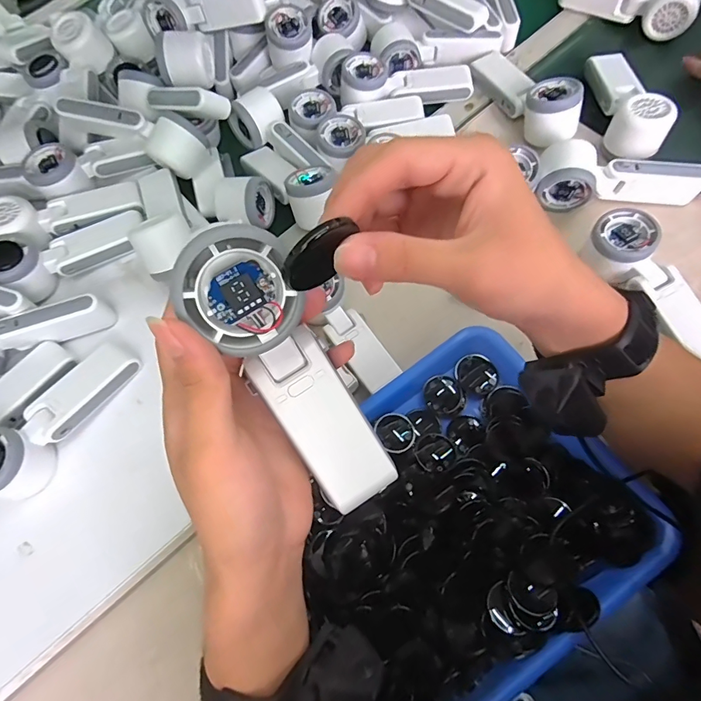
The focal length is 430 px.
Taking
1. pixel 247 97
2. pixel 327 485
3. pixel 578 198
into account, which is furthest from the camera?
pixel 247 97

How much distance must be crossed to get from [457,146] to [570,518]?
31.0 cm

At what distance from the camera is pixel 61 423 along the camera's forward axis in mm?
396

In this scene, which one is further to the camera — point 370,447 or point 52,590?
point 52,590

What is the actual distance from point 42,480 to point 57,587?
98mm

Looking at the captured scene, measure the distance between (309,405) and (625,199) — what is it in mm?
468

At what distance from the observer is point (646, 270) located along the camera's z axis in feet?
1.366

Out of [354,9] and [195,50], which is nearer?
[195,50]

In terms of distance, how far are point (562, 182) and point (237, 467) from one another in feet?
1.487

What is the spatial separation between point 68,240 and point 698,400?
0.597m

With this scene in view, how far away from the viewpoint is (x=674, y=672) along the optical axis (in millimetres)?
368

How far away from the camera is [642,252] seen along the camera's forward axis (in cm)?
41.1

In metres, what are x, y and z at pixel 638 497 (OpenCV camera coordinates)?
(0.239, 0.122, 0.355)

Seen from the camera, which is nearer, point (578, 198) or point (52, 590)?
point (52, 590)

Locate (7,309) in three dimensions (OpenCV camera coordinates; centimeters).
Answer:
(-33.7, -4.0, 42.3)

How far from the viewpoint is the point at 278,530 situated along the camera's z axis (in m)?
0.206

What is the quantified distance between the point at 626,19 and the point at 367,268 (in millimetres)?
649

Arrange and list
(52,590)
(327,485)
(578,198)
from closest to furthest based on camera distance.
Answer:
(327,485)
(52,590)
(578,198)

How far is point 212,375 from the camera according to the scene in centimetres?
18.3

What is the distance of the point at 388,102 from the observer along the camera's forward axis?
21.31 inches

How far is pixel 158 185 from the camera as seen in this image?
1.655ft

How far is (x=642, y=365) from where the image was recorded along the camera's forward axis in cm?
24.9

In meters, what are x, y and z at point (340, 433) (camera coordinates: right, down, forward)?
(-0.006, 0.046, 0.235)
